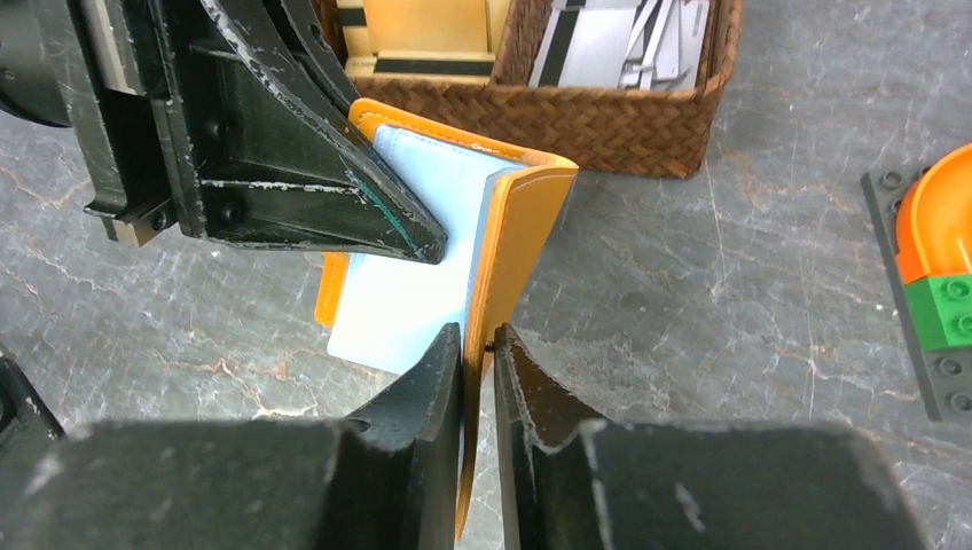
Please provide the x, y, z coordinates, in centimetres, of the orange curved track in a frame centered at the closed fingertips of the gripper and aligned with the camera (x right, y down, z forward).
(21.5, -5.0, 8.2)

